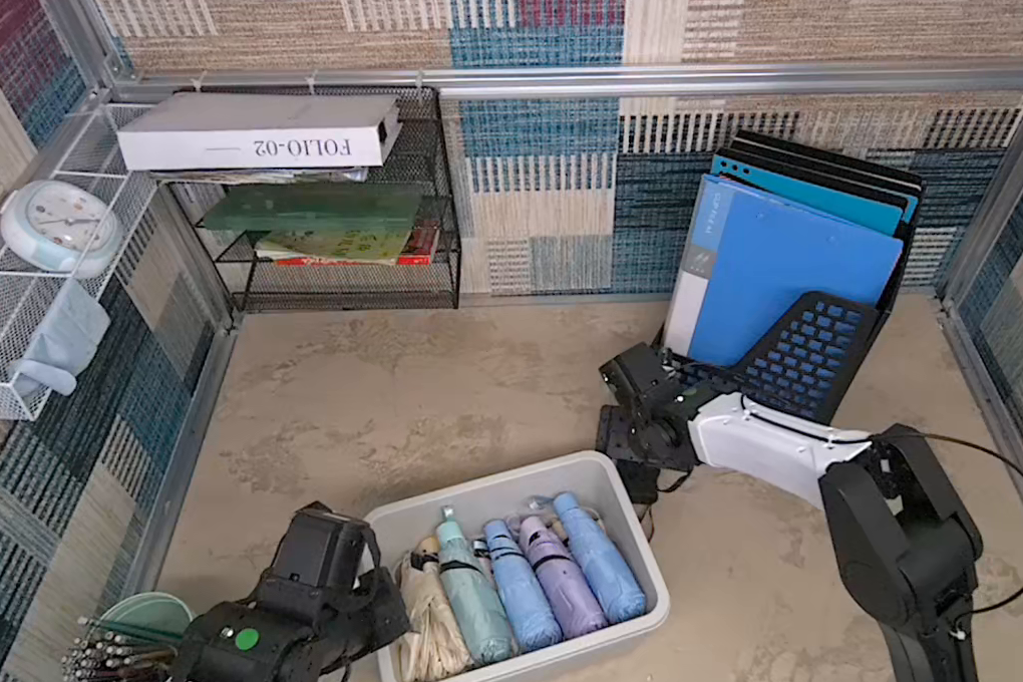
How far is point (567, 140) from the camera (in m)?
1.06
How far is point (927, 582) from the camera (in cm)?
56.0
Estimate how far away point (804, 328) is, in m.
0.90
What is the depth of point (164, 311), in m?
1.10
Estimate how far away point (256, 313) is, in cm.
124.5
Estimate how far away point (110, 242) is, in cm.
78.2
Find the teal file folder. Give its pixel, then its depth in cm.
(721, 164), 96.0 cm
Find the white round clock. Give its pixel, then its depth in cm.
(71, 228), 76.9 cm
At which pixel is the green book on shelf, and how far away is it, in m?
(281, 218), 0.950 m
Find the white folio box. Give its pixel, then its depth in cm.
(251, 141), 80.1 cm
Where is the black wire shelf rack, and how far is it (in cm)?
(384, 235), 104.3 cm
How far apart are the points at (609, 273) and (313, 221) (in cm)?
48.4
